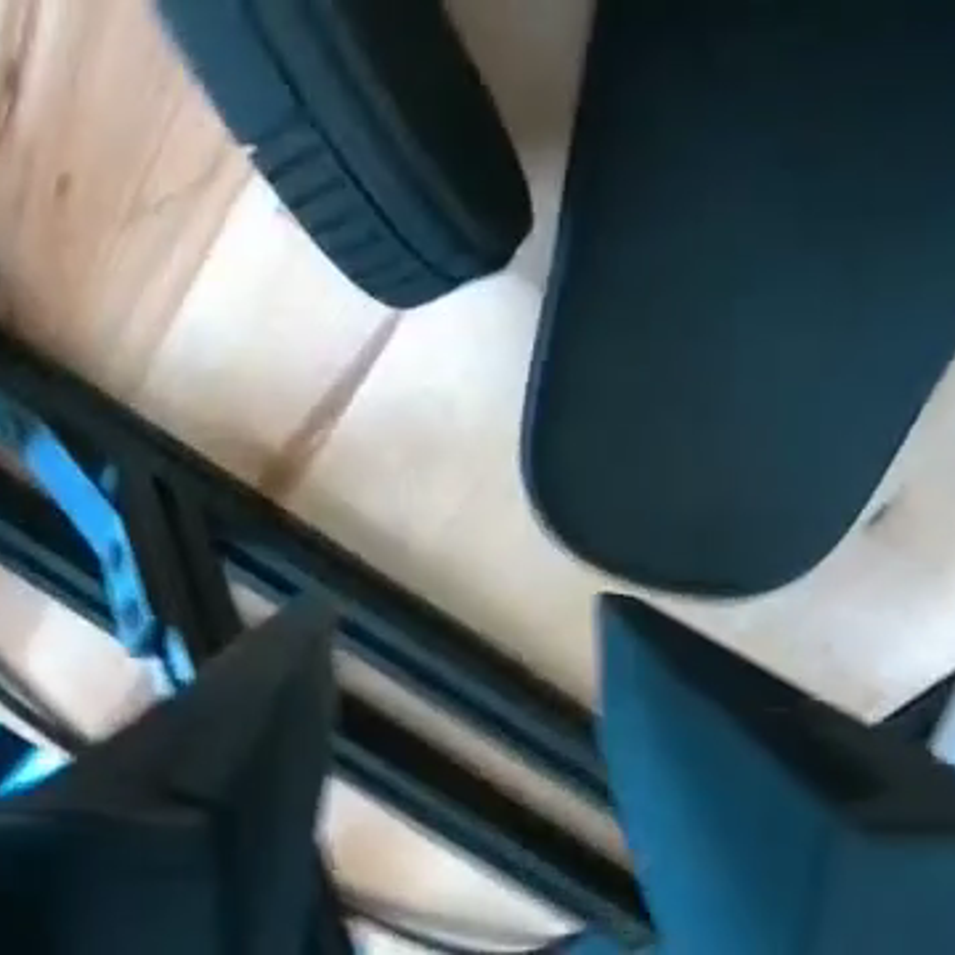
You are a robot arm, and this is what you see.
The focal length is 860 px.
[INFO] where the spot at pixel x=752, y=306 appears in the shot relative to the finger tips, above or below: above
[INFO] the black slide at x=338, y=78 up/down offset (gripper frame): 7.0 cm up
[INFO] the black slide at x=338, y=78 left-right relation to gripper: left
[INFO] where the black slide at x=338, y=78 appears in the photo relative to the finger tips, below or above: above
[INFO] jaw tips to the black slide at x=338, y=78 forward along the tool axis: 5.4 cm
